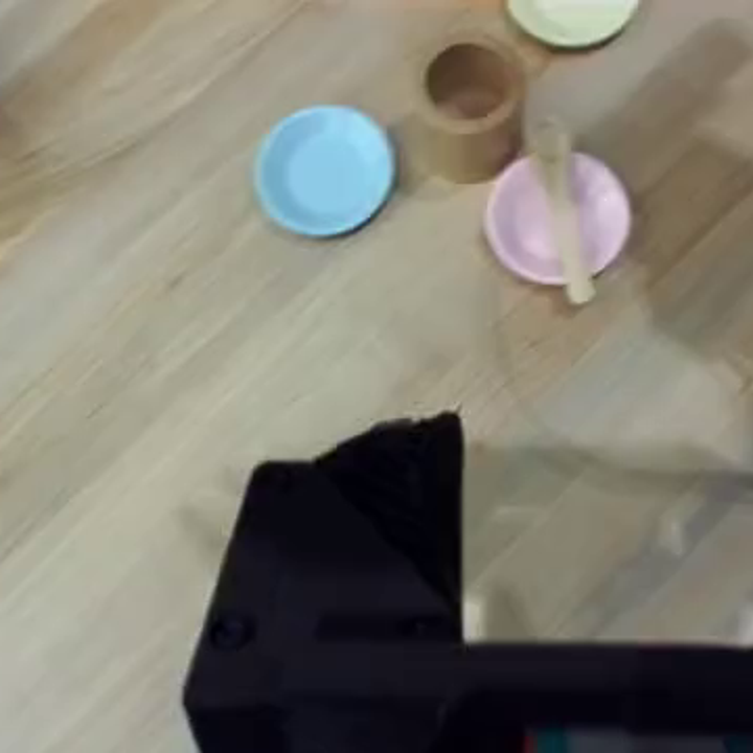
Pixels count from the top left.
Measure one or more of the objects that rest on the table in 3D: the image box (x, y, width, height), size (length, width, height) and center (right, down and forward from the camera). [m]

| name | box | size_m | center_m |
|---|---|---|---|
| brown cup | [412, 33, 113, 151] | [0.060, 0.057, 0.057] | [0.051, -0.142, 0.417] |

